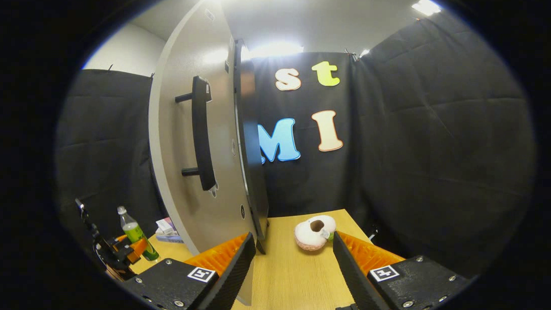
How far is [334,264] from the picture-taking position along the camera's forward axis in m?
0.416

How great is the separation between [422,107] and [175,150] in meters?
0.898

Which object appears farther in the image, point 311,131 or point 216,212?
point 311,131

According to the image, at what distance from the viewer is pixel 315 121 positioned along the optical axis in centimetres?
101.7

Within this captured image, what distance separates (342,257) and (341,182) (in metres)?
0.963

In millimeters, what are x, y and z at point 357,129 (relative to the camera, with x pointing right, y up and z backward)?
(550, 201, -975)

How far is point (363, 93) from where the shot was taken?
0.913 m

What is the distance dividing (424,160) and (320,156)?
632 mm

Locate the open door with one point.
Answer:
(192, 168)

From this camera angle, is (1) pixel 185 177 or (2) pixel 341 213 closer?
(1) pixel 185 177

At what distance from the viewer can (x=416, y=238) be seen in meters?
0.473

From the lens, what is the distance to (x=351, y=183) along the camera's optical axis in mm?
965

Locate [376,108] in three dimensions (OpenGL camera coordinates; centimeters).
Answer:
(61.3, 34.1, -81.3)

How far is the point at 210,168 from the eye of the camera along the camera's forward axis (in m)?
0.186

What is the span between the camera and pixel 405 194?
610 millimetres

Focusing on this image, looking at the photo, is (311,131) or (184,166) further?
(311,131)

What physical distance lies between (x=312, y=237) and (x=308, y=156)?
1.980 ft

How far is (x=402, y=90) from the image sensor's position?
1.960 feet
